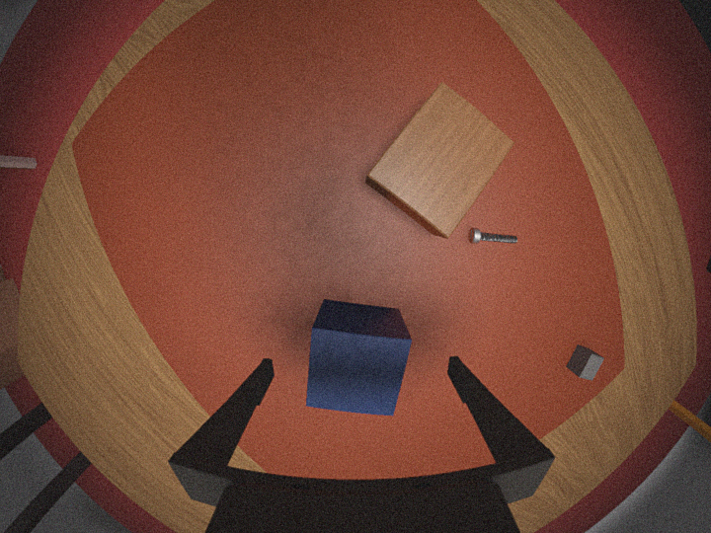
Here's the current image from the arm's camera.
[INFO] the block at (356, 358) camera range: 14.6 centimeters
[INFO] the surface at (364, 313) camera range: 17.7 centimeters
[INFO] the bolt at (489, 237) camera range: 17.8 centimeters
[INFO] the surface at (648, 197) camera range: 17.5 centimeters
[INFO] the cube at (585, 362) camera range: 18.3 centimeters
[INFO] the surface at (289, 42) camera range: 16.1 centimeters
